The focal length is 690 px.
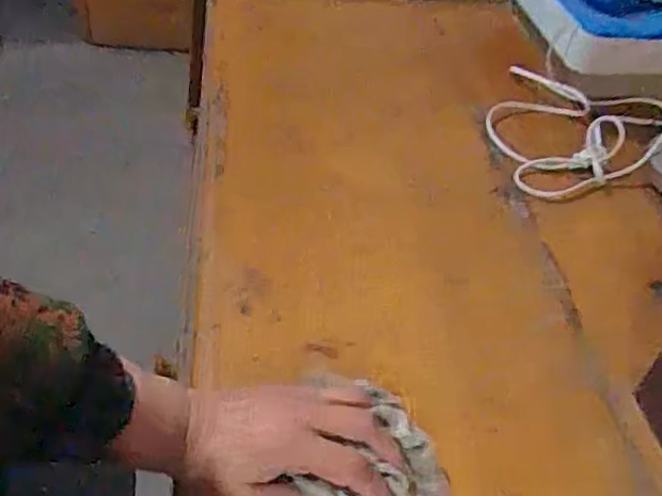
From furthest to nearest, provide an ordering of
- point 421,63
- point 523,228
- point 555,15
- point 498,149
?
point 421,63, point 555,15, point 498,149, point 523,228

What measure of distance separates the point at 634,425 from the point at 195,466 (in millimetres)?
325

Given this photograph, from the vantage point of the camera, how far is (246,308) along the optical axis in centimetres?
55.9

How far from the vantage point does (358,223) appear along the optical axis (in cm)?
62.6

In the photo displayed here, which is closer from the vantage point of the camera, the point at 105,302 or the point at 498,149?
the point at 105,302

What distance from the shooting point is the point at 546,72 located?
82.7cm

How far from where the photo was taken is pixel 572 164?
2.388 feet

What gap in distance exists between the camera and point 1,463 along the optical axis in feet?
1.17

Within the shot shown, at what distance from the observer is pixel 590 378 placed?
56.2cm

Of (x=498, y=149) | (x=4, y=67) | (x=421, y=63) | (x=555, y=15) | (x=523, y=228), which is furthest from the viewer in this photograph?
(x=4, y=67)

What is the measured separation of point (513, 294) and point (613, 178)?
204 mm

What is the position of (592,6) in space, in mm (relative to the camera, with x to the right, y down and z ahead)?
(301, -279, 786)

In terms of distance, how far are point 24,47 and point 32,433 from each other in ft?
6.18

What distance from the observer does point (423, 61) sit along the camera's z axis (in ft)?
3.12

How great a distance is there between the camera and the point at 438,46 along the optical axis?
0.94 m

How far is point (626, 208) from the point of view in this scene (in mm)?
690

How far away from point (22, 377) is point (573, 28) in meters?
0.70

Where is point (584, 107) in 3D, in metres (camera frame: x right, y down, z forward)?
(0.291, -0.163, 0.790)

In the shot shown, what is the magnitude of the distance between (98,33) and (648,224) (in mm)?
1916

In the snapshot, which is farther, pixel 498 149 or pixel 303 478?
pixel 498 149

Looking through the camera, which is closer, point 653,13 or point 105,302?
point 105,302

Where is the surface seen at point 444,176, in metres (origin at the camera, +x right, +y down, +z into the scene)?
(0.113, -0.072, 0.687)

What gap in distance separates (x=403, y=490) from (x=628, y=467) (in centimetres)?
18.4
